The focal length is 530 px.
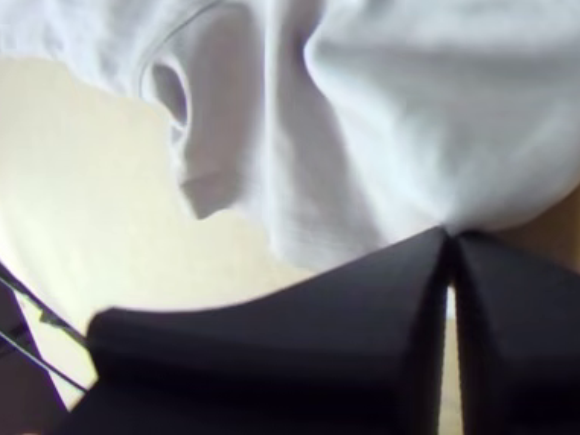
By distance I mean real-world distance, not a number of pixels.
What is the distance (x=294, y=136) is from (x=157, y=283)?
166 mm

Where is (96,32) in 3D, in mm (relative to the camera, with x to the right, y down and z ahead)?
(-88, -73, 208)

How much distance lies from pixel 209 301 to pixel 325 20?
0.169m

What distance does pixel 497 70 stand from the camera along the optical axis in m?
0.119

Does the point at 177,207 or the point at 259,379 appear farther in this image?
the point at 177,207

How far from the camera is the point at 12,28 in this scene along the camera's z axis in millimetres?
295

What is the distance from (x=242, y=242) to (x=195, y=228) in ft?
0.100

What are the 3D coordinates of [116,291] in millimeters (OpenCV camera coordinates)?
(-119, 53, 339)

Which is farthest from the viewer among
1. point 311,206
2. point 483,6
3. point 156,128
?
point 156,128

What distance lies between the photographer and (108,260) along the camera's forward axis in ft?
1.073

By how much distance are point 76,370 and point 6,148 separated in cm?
22.8

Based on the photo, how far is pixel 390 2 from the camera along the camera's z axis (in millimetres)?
136

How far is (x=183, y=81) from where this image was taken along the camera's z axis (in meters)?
0.178

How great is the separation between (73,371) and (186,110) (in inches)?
16.53

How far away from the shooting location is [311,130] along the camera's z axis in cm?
16.6

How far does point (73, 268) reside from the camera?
14.66 inches

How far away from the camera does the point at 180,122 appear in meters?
0.187

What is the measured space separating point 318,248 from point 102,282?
0.223 meters

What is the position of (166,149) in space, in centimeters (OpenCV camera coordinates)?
(-5.9, -2.9, 24.1)

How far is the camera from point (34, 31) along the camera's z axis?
270 millimetres

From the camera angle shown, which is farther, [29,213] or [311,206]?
[29,213]

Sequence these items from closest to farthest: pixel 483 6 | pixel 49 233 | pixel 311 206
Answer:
pixel 483 6
pixel 311 206
pixel 49 233

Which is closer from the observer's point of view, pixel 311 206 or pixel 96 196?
pixel 311 206
